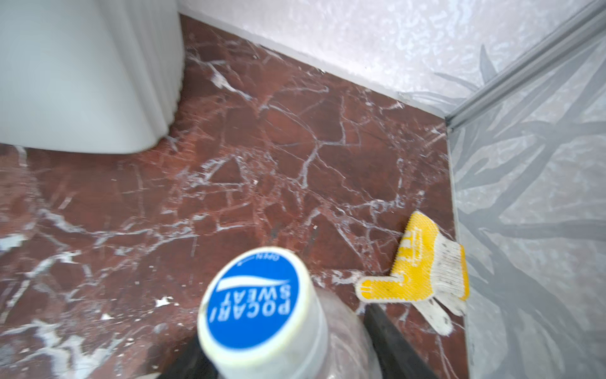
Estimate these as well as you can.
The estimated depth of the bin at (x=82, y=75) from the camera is 0.150m.
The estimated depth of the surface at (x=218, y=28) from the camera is 0.365m.
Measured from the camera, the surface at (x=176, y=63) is 0.272m away.
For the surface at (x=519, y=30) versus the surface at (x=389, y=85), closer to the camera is the surface at (x=519, y=30).
